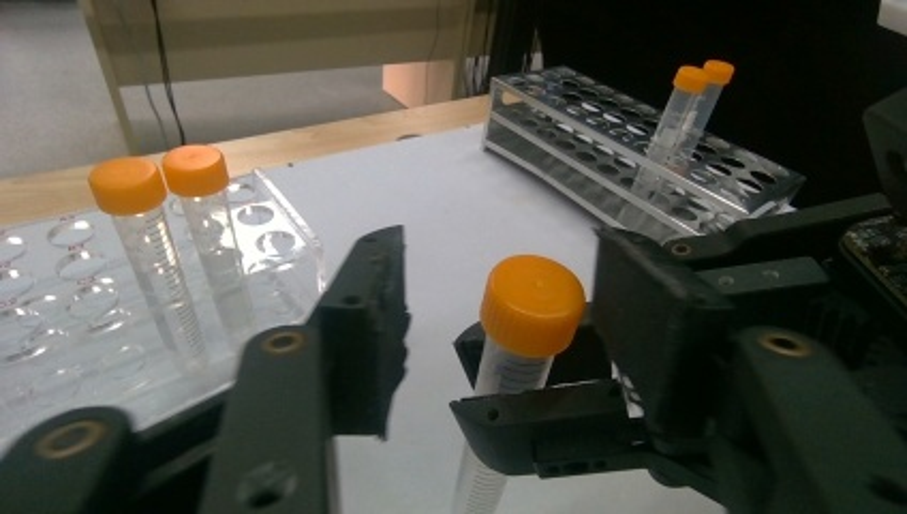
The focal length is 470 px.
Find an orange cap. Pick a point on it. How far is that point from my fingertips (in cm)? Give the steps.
Where the fingertips would meet: at (494, 265), depth: about 11.2 cm
Orange cap: at (533, 303), depth: about 9.4 cm
Ahead = object depth - fingertip depth = 9.4 - 11.2 = -1.8 cm
Right of the fingertips: about 0.7 cm
Down from the fingertips: about 0.7 cm
Distance = sqrt(ahead^2 + right^2 + down^2) = sqrt((-1.8)^2 + 0.7^2 + 0.7^2) = 2.1 cm
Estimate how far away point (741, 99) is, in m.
0.94
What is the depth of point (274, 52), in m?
1.40
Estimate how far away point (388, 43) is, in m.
1.57
